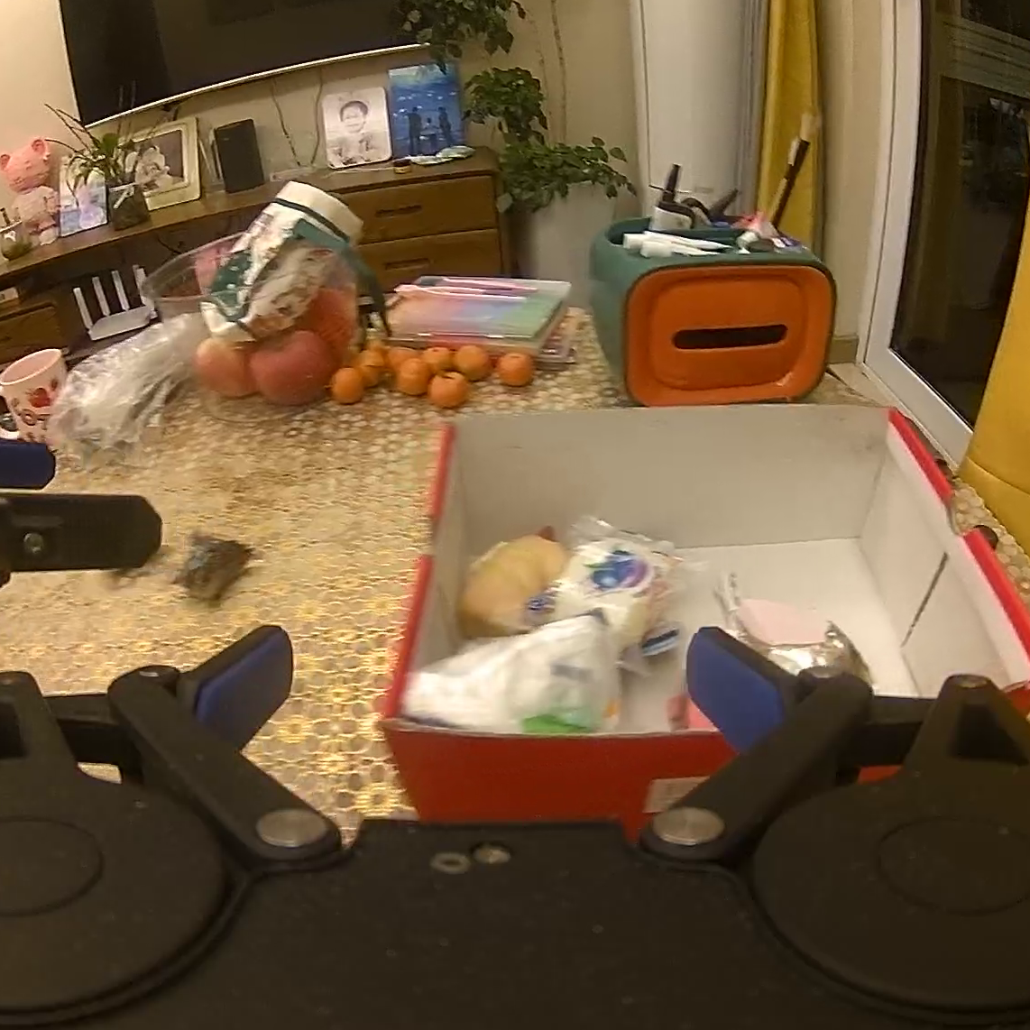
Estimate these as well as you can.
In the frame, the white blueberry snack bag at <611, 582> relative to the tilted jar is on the right.
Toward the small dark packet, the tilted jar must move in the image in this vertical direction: down.
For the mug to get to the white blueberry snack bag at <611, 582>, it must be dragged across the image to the right.
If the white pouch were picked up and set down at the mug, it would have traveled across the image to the left.
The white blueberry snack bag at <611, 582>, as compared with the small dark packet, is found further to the right in the image.
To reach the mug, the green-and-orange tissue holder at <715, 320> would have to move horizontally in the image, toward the left.
